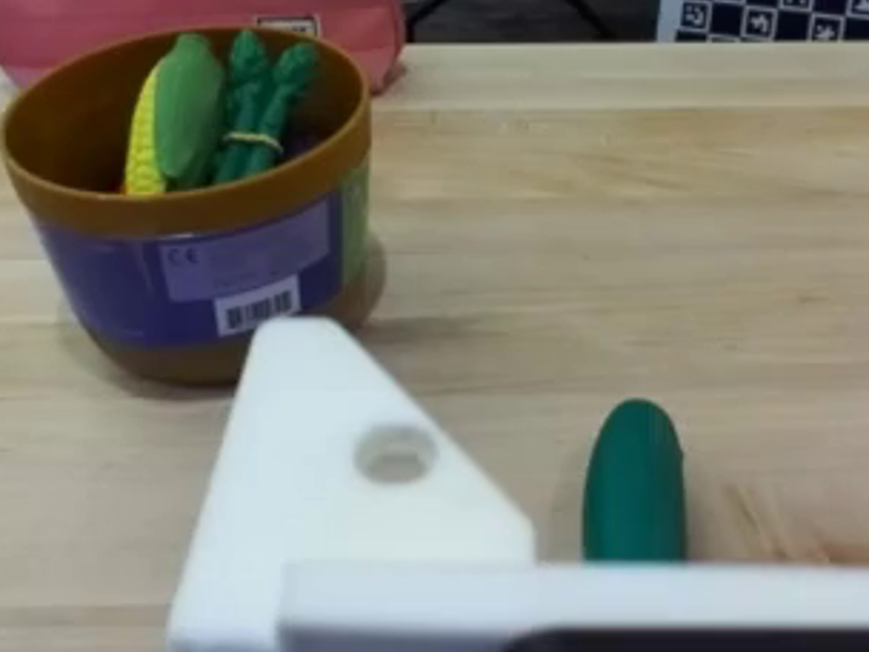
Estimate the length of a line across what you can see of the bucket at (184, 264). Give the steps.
Real size ≈ 12.8 cm
Opposite edges: (52, 265), (370, 121)
Size in the image = sqrt((370 - 52)^2 + (265 - 121)^2) = 349 px
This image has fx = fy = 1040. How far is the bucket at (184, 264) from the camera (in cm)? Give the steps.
Distance = focal length * real size / size in the image = 1040 * 12.8 / 349 = 38.1 cm
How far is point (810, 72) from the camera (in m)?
0.64
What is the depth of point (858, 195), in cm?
52.6
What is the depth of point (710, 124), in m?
0.58
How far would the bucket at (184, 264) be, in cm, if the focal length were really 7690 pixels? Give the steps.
Distance = focal length * real size / size in the image = 7690 * 12.8 / 349 = 282.0 cm
